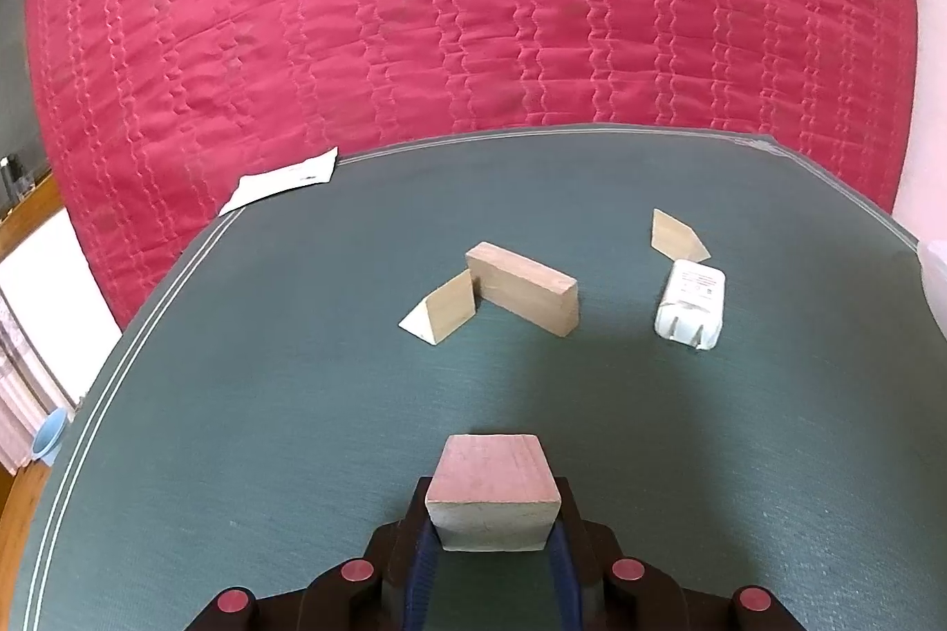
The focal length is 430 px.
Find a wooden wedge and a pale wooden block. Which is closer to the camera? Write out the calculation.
Wooden wedge: at (442, 310), depth ≈ 19.3 cm
Pale wooden block: at (492, 490), depth ≈ 9.8 cm
Comparison: 9.8 < 19.3
Closer to the camera: pale wooden block
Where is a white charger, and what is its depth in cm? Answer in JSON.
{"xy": [690, 314], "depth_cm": 17.5}
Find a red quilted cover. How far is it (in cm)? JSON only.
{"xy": [460, 16], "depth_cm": 39.6}
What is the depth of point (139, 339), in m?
0.24
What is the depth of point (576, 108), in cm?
49.6
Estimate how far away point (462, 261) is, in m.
0.25
